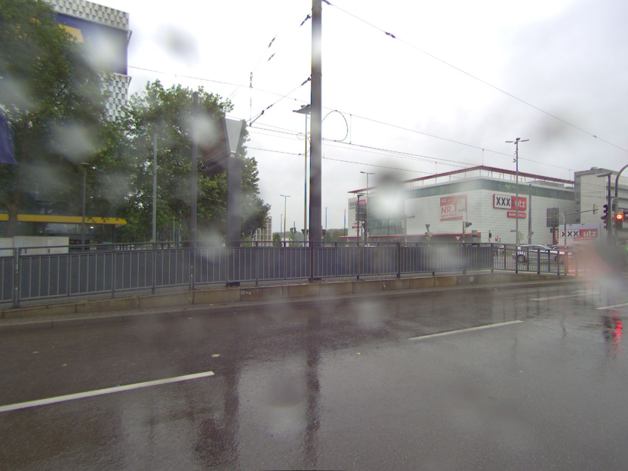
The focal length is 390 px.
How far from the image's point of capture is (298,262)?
29.8 feet

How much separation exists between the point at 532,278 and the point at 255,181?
30829mm

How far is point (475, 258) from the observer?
12.7 meters

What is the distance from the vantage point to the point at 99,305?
6.74 meters

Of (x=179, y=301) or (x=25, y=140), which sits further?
(x=25, y=140)

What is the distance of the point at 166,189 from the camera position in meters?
35.8

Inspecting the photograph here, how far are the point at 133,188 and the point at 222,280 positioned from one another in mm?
30721

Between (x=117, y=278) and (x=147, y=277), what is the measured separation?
0.51 m

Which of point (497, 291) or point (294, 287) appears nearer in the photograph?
point (294, 287)

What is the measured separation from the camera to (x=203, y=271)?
25.8ft

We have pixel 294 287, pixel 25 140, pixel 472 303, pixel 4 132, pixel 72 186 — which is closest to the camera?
pixel 294 287

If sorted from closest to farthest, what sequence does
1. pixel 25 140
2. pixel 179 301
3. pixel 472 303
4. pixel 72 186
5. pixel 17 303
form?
pixel 17 303
pixel 179 301
pixel 472 303
pixel 25 140
pixel 72 186

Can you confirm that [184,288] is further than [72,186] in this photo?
No

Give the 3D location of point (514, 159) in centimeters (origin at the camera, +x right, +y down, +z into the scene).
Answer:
(2519, -915, 4933)

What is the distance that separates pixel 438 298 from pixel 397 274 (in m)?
1.80

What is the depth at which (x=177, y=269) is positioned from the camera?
760cm

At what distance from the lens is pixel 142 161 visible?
4116 centimetres

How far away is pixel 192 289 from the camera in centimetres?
762

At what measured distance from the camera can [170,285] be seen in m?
7.84

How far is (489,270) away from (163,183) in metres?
31.9

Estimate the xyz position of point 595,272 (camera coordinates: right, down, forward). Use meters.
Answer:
(12.95, 1.64, 18.09)

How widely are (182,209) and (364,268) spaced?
3361cm

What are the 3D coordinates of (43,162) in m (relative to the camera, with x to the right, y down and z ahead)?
(-21.24, -5.52, 29.88)
